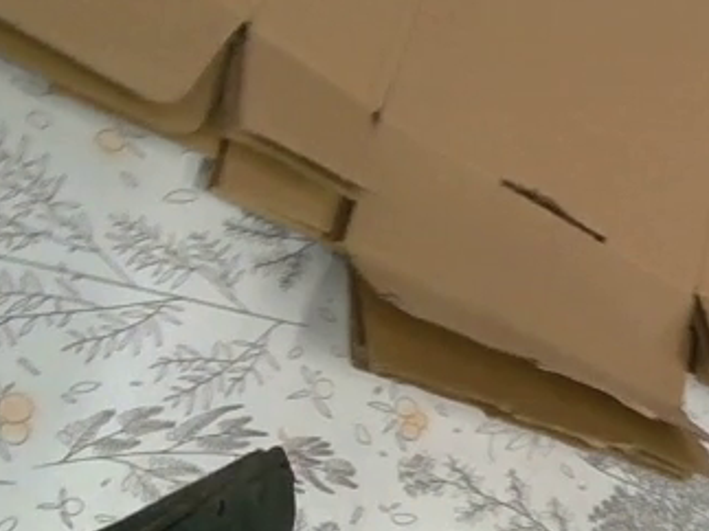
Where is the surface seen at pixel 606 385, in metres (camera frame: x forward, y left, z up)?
(0.387, -0.106, -0.050)

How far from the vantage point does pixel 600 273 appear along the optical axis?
419 millimetres

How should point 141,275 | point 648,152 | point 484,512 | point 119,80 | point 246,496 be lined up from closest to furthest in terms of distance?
point 246,496 → point 119,80 → point 141,275 → point 484,512 → point 648,152

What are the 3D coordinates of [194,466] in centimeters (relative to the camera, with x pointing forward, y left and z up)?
(35.0, 5.5, -7.2)

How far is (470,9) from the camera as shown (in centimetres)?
42.2

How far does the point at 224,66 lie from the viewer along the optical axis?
360 mm

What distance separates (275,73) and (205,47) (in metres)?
0.03

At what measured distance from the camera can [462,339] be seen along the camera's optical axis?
1.210ft

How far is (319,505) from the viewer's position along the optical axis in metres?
0.37

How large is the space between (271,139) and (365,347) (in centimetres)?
7.9

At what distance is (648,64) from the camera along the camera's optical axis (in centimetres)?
46.8

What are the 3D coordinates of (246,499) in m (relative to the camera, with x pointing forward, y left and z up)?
(0.132, 0.014, -0.032)

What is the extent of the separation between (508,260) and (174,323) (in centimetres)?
13.4

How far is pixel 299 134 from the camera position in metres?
0.35

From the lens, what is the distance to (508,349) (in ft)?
1.22

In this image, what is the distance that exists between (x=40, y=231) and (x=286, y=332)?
0.09 metres

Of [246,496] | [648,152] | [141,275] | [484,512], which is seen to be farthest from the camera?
[648,152]

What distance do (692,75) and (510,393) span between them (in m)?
0.23

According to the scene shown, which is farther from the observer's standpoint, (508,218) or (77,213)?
(508,218)

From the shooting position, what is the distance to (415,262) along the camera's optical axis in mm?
374

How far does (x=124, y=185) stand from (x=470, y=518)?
187mm

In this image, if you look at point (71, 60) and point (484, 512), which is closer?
point (71, 60)

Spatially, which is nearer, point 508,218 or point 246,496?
point 246,496
